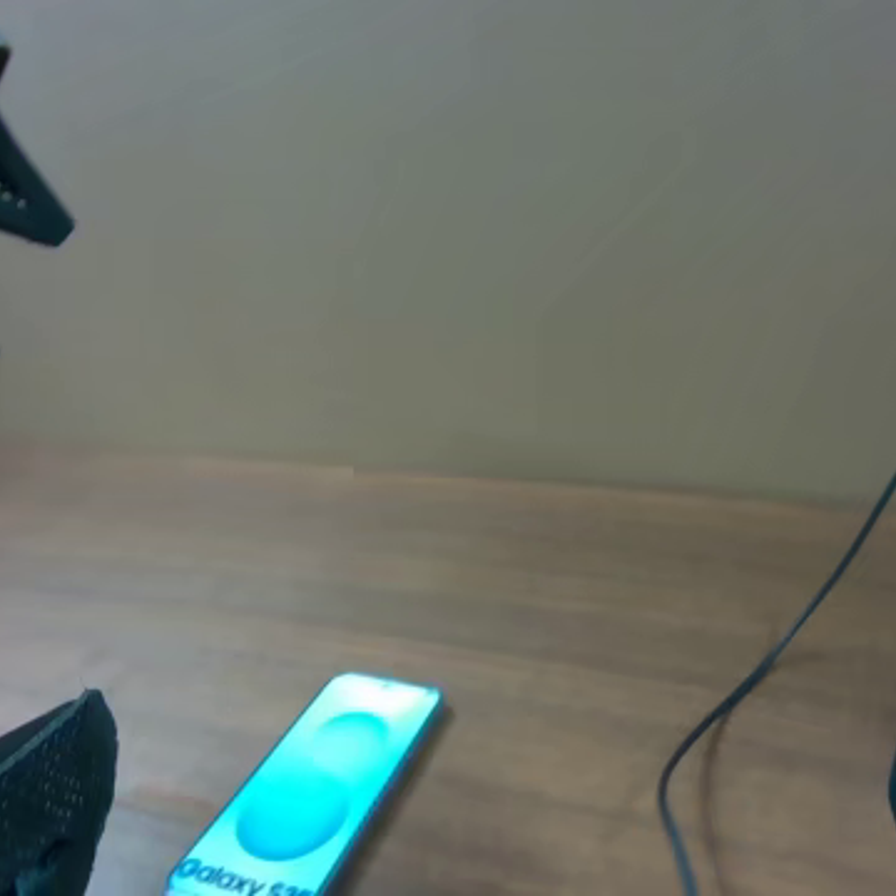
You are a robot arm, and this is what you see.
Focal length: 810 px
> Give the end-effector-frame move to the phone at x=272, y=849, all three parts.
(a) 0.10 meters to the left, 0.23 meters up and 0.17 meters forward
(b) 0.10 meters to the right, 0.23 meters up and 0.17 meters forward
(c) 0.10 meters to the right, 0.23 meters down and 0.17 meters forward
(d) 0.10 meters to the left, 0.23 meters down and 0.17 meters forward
(d)
